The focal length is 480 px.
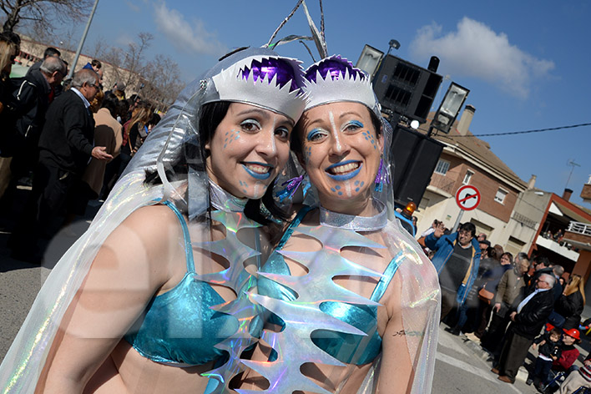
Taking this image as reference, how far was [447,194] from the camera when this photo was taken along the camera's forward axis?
96.7ft

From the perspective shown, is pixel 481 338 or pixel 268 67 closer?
pixel 268 67

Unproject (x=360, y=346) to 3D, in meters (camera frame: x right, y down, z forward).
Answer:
(0.21, 0.49, 1.60)

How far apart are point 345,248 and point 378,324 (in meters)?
0.29

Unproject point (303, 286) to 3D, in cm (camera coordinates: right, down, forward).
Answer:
(3, 30, 160)

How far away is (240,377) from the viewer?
1.60m

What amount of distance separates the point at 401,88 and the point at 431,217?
24.6 m

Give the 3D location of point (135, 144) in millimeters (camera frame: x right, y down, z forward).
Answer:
(-2701, -882, 8031)

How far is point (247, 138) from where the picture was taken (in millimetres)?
1551

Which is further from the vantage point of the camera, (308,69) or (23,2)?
(23,2)

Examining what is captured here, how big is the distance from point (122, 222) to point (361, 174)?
0.84 m

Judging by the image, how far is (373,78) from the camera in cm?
714

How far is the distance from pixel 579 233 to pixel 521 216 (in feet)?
33.9

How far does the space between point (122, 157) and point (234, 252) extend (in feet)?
23.5

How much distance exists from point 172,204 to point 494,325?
8466 mm

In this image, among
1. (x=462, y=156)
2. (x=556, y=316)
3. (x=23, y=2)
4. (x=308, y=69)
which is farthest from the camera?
(x=462, y=156)

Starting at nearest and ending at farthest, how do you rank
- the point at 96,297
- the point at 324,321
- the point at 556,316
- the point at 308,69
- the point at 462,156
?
1. the point at 96,297
2. the point at 324,321
3. the point at 308,69
4. the point at 556,316
5. the point at 462,156

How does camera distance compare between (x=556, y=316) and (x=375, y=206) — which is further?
(x=556, y=316)

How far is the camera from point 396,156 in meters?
5.92

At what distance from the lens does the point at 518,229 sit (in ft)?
109

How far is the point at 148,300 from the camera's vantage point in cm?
132

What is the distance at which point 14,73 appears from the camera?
45.8 ft

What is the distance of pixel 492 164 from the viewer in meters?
32.0
